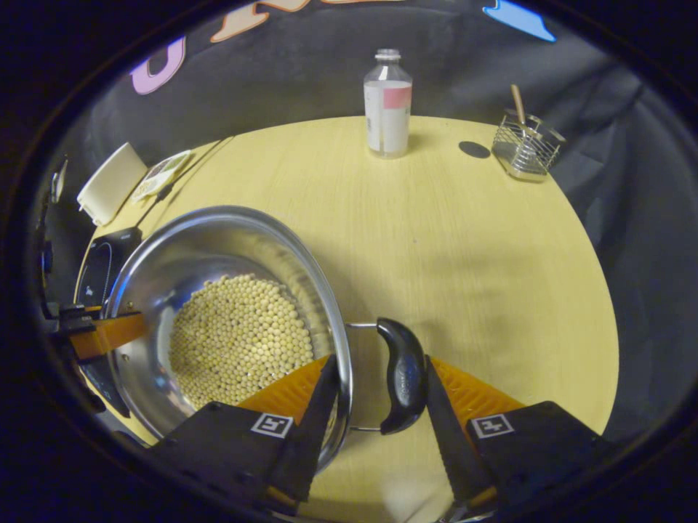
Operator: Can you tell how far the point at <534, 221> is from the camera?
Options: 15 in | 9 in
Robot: 9 in
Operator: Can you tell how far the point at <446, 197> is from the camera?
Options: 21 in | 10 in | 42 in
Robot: 10 in
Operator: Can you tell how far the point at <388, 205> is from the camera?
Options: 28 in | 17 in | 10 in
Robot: 10 in
